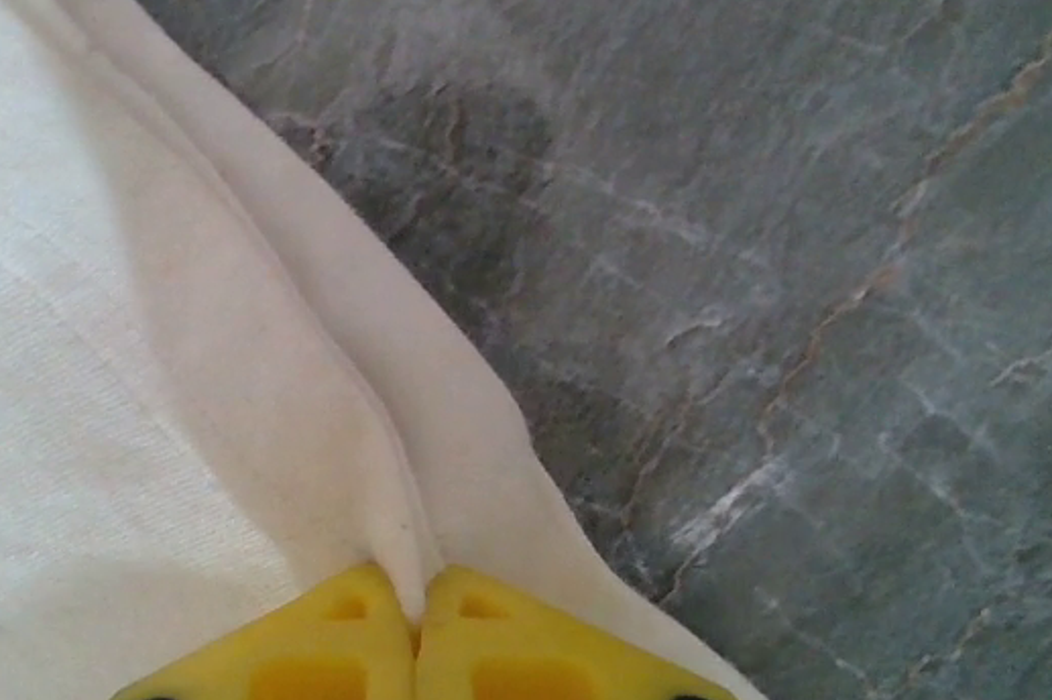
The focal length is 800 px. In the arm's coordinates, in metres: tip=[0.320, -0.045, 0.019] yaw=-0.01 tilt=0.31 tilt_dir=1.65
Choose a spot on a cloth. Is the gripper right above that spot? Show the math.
Cloth: pixel (102, 385)
Where the gripper would land: (425, 586)
Error right in the picture ≈ -0.036 m
Error up in the picture ≈ 0.027 m
Picture right, in the arm's axes = (cos(yaw), sin(yaw)) = (cos(-0.01), sin(-0.01)) = (1.000, -0.010)
Picture up, in the arm's axes = (-sin(yaw), cos(yaw)) = (0.010, 1.000)
Move = error right · picture right + error up · picture up = -0.036 · (1.000, -0.010) + 0.027 · (0.010, 1.000) = (-0.036, 0.027) m
New position = tip + move = (0.320, -0.045) + (-0.036, 0.027) = (0.284, -0.018) m
Length of the move = √((-0.036)² + 0.027²) = 0.045 m
Lined up (within 0.02 m)? 0.045 ≥ 0.02, so no
